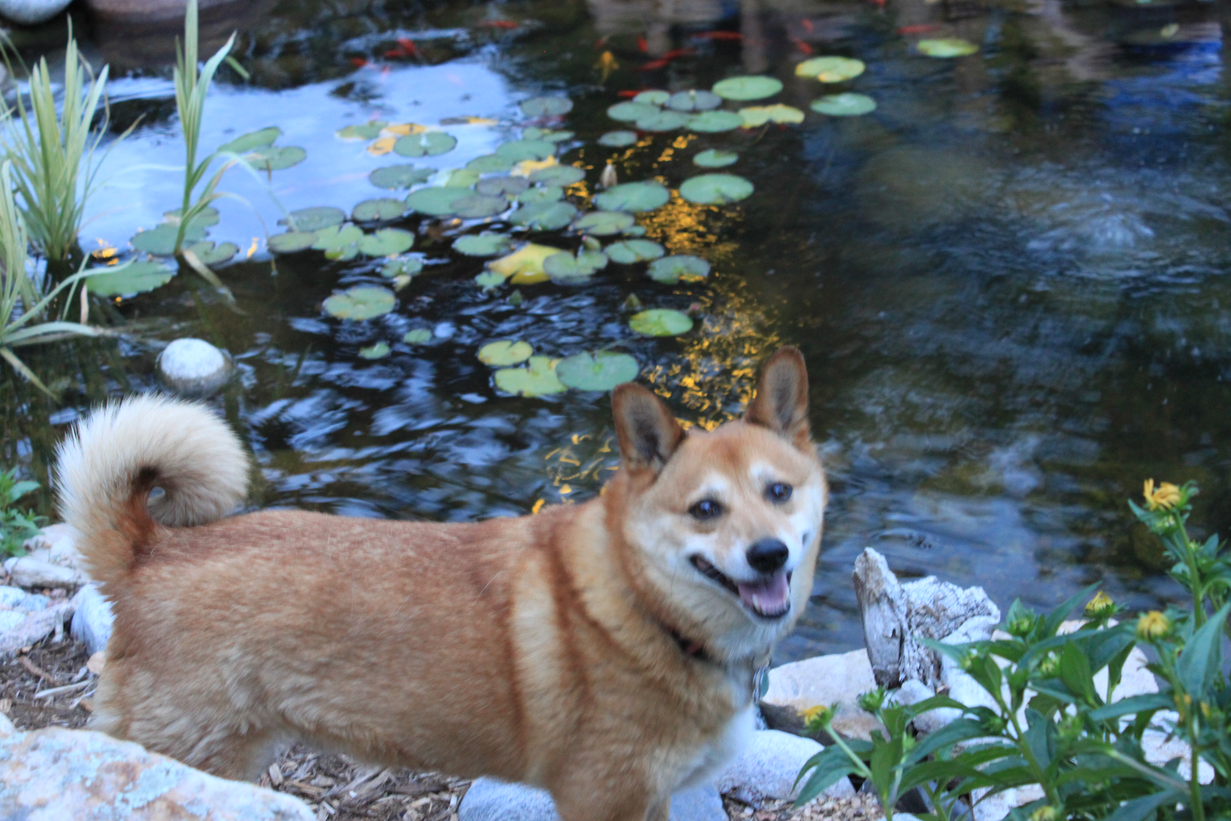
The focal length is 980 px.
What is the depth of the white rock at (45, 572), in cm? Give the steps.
Edge pixels: (6, 571), (80, 573)
Real size ≈ 29.0 cm
Size in the image = √((80 − 6)² + (573 − 571)²) = 74 px
Distance = focal length × real size / size in the image = 980 × 29.0 / 74 = 384.1 cm
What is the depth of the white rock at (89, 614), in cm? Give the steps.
Edge pixels: (93, 583), (89, 654)
Real size ≈ 25.1 cm
Size in the image = √((93 − 89)² + (654 − 583)²) = 71 px
Distance = focal length × real size / size in the image = 980 × 25.1 / 71 = 346.5 cm
